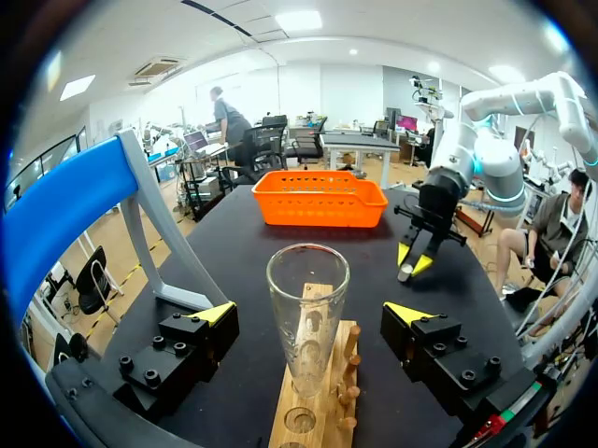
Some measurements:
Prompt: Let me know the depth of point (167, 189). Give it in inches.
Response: 124.3in

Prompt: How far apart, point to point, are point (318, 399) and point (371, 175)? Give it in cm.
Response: 341.4cm

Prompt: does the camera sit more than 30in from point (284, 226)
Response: no

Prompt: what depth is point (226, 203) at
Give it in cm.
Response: 57.3cm

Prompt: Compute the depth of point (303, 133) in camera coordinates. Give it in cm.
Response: 339.9cm

